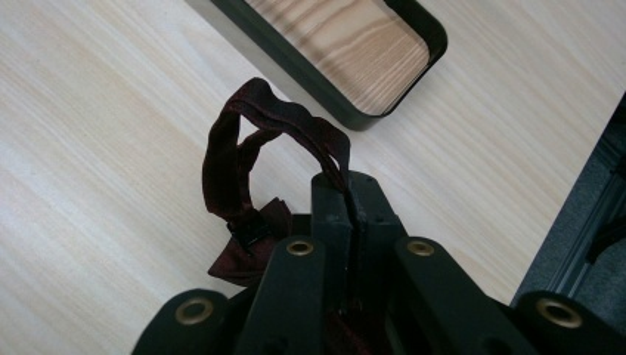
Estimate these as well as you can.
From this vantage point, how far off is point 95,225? The depth is 183 mm.
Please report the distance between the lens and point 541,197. Its depth is about 254 mm.
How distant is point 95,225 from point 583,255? Roughly 1305 mm.
